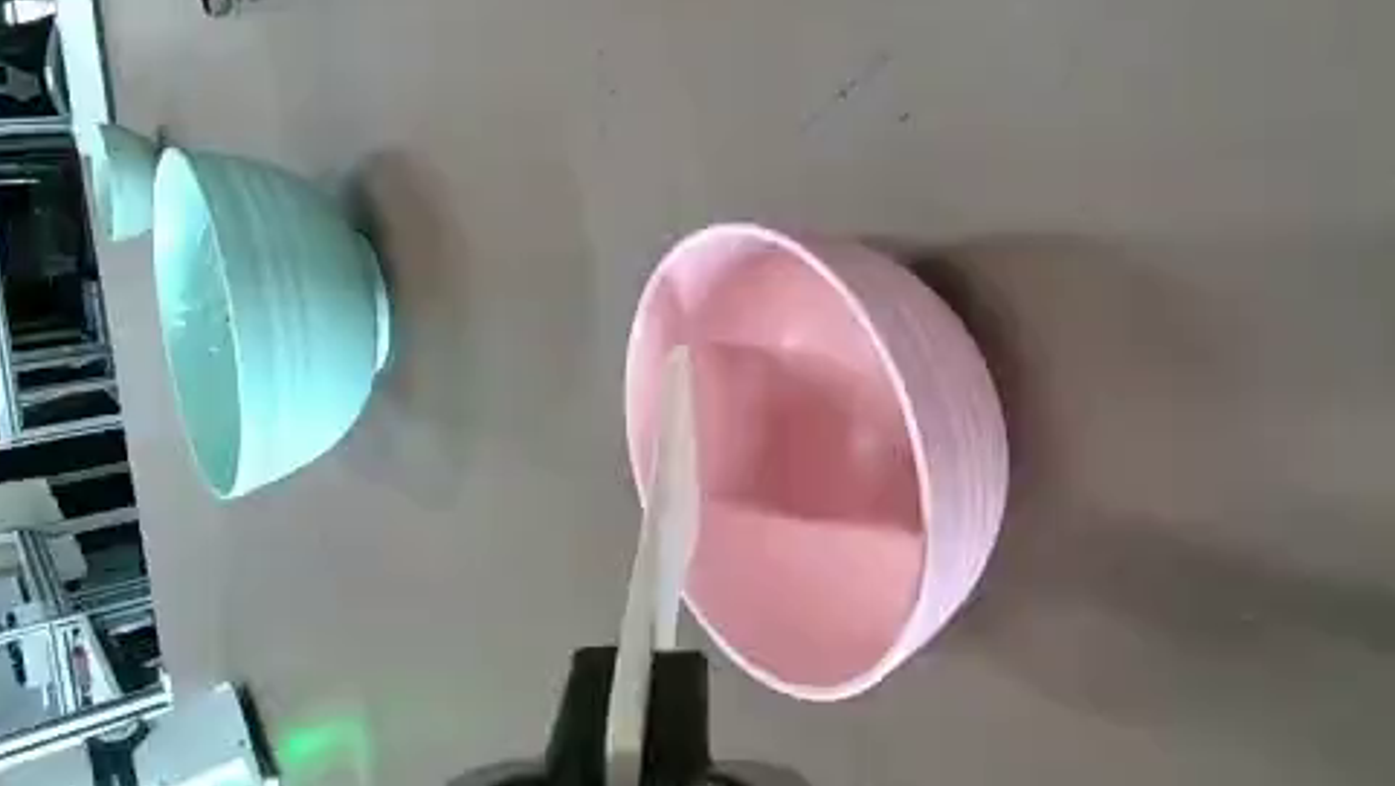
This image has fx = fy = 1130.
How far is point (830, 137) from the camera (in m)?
0.327
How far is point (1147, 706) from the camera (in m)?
0.265
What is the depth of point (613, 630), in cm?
48.3
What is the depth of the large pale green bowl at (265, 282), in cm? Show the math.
Physical size ~ 16.6 cm
Edge pixels: (250, 162), (301, 465)
Apparent size = sqrt((301 - 250)**2 + (465 - 162)**2) = 307 px
Distance from the camera = focal length * physical size / apparent size = 1130 * 16.6 / 307 = 61.1 cm
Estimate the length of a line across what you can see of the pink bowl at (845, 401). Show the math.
Physical size ~ 10.9 cm
Edge pixels: (720, 228), (913, 650)
Apparent size = sqrt((913 - 720)**2 + (650 - 228)**2) = 464 px
